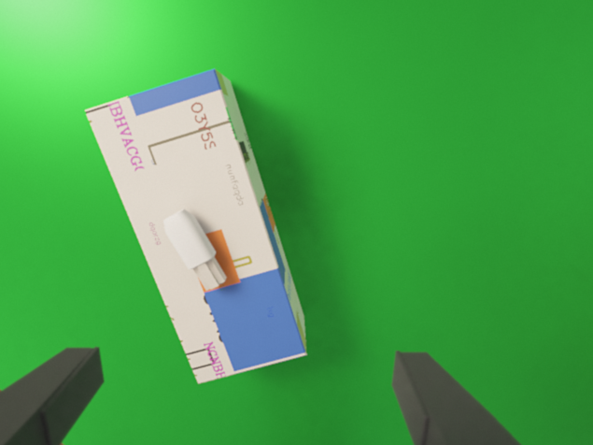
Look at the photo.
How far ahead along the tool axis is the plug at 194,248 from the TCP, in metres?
0.114 metres
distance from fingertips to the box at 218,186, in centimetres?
13.4 centimetres
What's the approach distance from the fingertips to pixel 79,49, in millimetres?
187 millimetres
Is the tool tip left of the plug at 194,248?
no
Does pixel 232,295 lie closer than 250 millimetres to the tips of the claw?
yes
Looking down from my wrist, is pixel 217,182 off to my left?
yes
